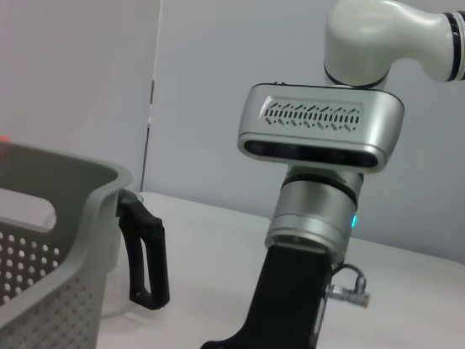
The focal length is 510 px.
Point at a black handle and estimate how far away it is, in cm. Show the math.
Position in the image: (139, 224)
Endpoints: (138, 200), (153, 310)
Apparent span = sqrt((153 - 138)^2 + (310 - 200)^2) = 111 px
True span ≈ 11.1 cm
Depth = focal length * true span / apparent span = 510 * 11.1 / 111 = 51.0 cm
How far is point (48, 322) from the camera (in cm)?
28.0
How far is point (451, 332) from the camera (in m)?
0.625
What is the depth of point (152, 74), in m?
0.930
